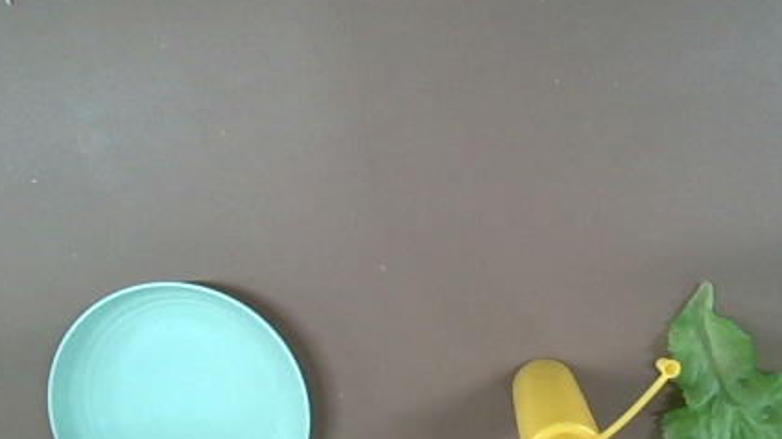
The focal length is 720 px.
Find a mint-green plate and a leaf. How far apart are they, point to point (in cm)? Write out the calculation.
Mint-green plate: at (177, 391), depth ≈ 54.3 cm
Leaf: at (751, 428), depth ≈ 51.9 cm
Gap in the image plane ≈ 42.8 cm
Depth gap = 54.3 − 51.9 = 2.4 cm
Straight-line distance = √(gap in the image plane² + depth gap²) = √(42.8² + 2.4²) = 42.9 cm
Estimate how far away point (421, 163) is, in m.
0.50
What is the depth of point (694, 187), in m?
0.50
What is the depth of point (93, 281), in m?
0.54
